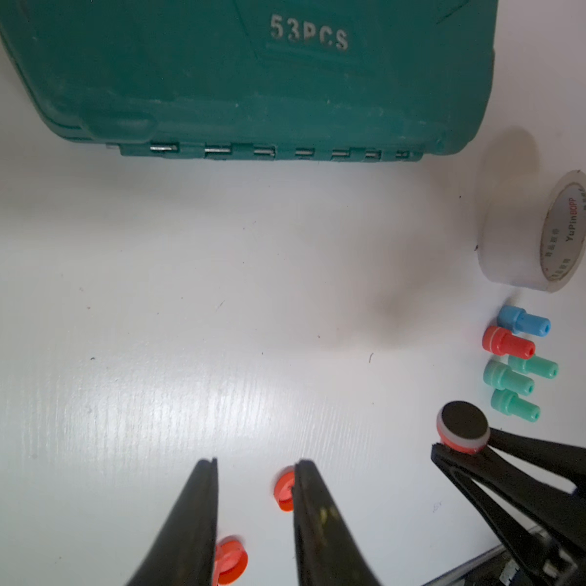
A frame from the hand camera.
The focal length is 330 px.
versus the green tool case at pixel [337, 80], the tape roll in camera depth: farther
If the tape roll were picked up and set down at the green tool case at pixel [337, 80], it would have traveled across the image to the left.
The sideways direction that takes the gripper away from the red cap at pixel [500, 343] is left.
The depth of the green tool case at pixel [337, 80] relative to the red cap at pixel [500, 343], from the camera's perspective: closer.
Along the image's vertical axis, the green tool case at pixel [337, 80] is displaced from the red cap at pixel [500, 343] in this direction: up.
